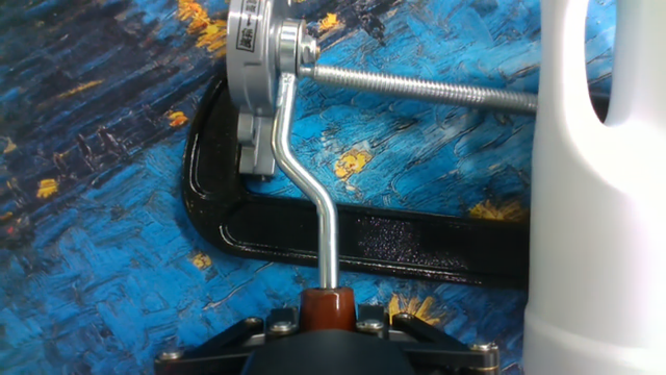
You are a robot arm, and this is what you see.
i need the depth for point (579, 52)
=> approximately 24 cm
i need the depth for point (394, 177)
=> approximately 32 cm
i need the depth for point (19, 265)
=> approximately 33 cm
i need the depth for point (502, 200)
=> approximately 32 cm
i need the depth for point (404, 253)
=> approximately 31 cm
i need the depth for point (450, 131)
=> approximately 32 cm
